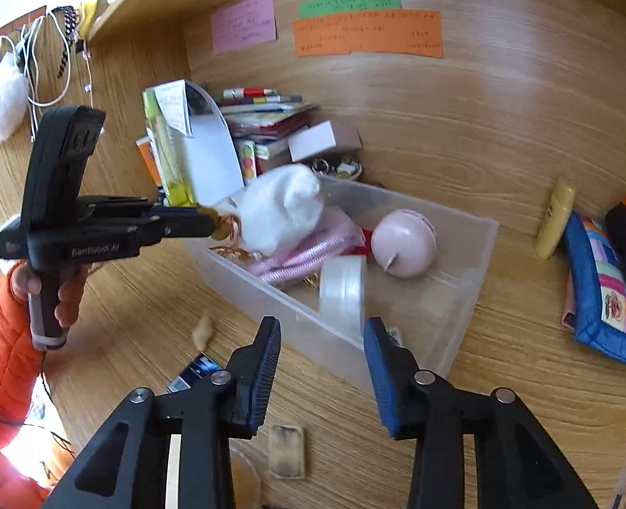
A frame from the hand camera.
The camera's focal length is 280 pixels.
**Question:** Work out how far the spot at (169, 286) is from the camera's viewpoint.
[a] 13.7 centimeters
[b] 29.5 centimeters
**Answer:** b

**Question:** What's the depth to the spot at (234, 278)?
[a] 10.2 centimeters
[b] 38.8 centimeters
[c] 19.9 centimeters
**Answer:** c

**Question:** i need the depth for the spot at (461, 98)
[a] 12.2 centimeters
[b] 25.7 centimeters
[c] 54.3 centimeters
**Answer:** b

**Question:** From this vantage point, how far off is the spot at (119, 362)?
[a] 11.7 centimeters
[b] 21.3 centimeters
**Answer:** b

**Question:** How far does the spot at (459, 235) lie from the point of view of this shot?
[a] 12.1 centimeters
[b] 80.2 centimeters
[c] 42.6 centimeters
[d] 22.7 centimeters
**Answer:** d

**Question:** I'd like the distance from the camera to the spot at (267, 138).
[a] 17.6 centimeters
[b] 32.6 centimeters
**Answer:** b

